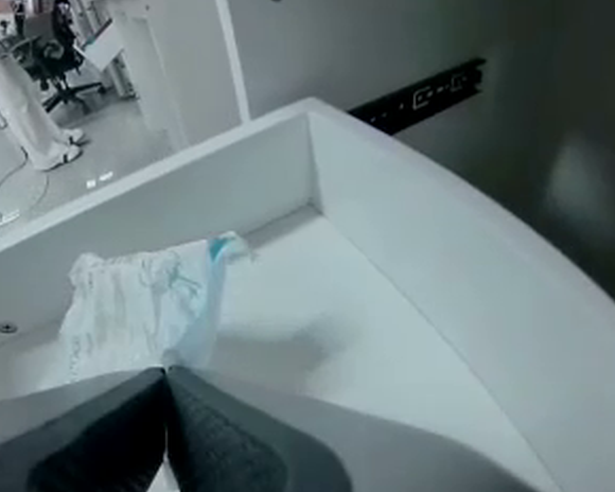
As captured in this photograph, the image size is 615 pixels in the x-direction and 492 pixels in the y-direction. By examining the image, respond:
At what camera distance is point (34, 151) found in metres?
1.16

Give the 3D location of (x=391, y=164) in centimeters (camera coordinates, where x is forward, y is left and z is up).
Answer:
(17.7, -4.5, 4.2)

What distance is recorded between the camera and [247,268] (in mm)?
222

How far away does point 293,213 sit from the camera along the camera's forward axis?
25.1cm

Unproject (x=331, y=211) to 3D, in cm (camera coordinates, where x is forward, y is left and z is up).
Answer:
(24.2, -1.8, 2.5)

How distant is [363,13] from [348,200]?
0.14 metres

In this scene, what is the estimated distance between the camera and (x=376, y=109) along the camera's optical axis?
0.28 m

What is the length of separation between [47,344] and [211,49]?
2.419 feet

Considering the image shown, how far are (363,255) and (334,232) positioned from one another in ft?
0.09

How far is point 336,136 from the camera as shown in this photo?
0.656 ft

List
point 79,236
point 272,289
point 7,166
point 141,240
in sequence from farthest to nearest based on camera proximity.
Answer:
point 7,166 → point 272,289 → point 141,240 → point 79,236

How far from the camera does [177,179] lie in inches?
6.84

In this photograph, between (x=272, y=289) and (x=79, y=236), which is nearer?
(x=79, y=236)

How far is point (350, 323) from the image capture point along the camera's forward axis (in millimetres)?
200

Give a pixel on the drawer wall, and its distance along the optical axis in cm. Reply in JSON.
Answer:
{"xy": [143, 202], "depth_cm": 16.8}

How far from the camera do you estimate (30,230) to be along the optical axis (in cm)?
13.5

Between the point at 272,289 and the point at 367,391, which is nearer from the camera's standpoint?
the point at 367,391

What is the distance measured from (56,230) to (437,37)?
364mm
